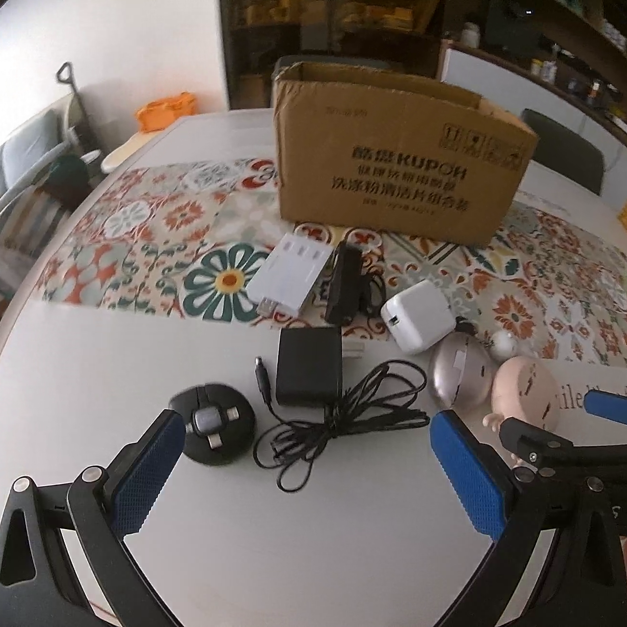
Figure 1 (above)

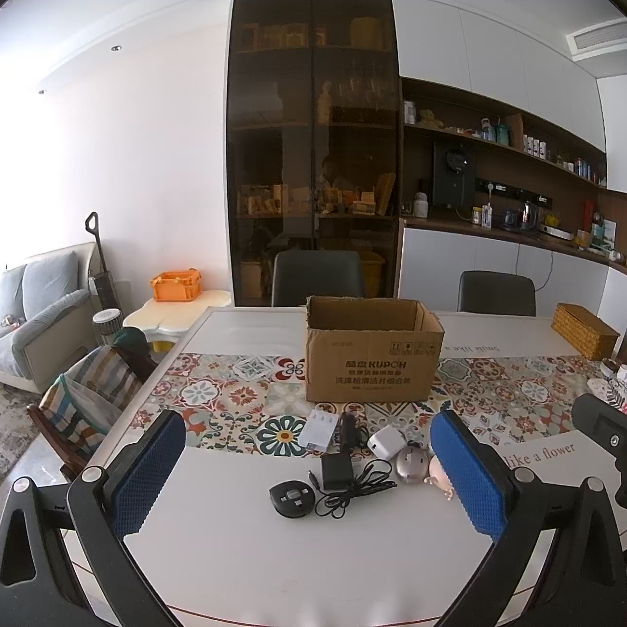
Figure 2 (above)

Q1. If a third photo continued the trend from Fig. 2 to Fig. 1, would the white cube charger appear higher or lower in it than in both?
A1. Higher

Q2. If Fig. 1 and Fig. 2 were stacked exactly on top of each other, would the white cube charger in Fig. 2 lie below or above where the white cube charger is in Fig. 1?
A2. Below

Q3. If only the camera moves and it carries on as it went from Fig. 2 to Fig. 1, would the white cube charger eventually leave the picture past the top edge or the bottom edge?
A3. The top edge

